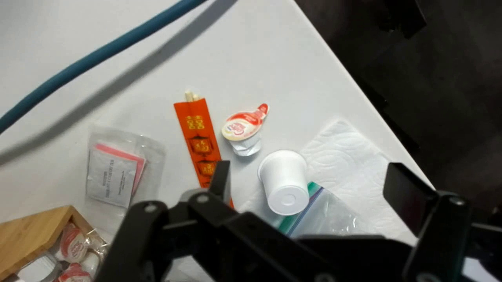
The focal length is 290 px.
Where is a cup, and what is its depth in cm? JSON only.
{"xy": [283, 165], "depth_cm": 26.7}
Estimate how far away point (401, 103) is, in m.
1.240
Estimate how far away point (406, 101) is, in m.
1.235
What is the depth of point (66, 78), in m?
0.196
